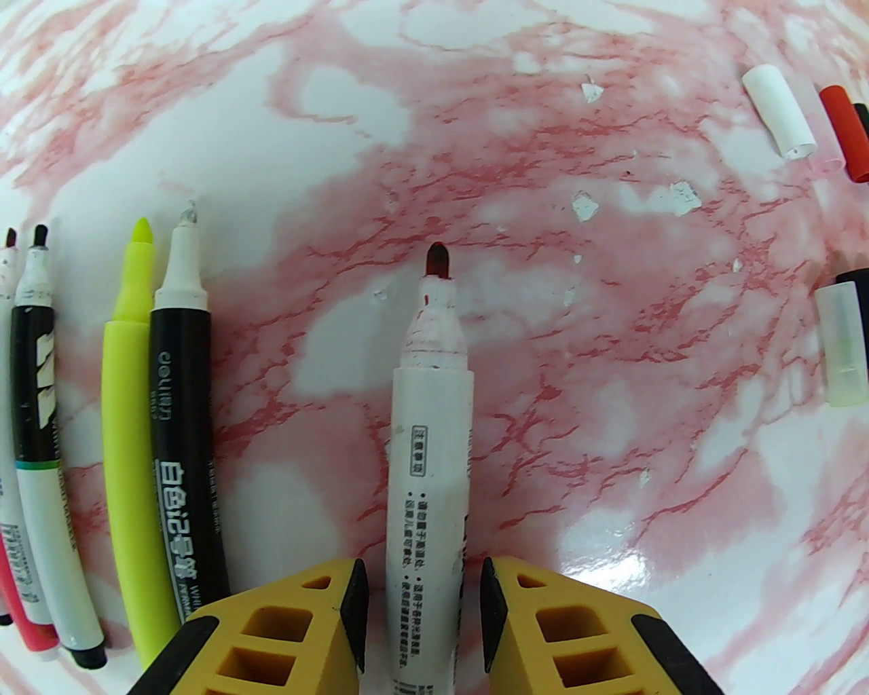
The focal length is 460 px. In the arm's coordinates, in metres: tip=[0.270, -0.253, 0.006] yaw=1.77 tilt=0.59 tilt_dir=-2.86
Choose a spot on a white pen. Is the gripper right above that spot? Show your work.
White pen: at (432, 382)
Where the gripper would land: (397, 561)
Gap right in the image ≈ 0.007 m
Gap up in the image ≈ 0.038 m
Image right, in the arm's axes = (cos(yaw), sin(yaw)) = (cos(1.77), sin(1.77)) = (-0.198, 0.980)
Image up, in the arm's axes = (-sin(yaw), cos(yaw)) = (-0.980, -0.198)
Move = gap right * image right + gap up * image up = 0.007 * (-0.198, 0.980) + 0.038 * (-0.980, -0.198) = (-0.039, -0.001) m
Goal = tip + move = (0.270, -0.253) + (-0.039, -0.001) = (0.231, -0.254) m
Length of the move = sqrt((-0.039)^2 + (-0.001)^2) = 0.039 m
Lined up (within 0.02 m)? 0.039 >= 0.02, so no
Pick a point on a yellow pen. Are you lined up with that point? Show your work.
Yellow pen: at (127, 464)
Where the gripper would land: (397, 561)
Gap right in the image ≈ -0.059 m
Gap up in the image ≈ 0.019 m
Image right, in the arm's axes = (cos(yaw), sin(yaw)) = (cos(1.77), sin(1.77)) = (-0.198, 0.980)
Image up, in the arm's axes = (-sin(yaw), cos(yaw)) = (-0.980, -0.198)
Move = gap right * image right + gap up * image up = -0.059 * (-0.198, 0.980) + 0.019 * (-0.980, -0.198) = (-0.007, -0.062) m
Goal = tip + move = (0.270, -0.253) + (-0.007, -0.062) = (0.263, -0.315) m
Length of the move = sqrt((-0.007)^2 + (-0.062)^2) = 0.062 m
Lined up (within 0.02 m)? 0.062 >= 0.02, so no
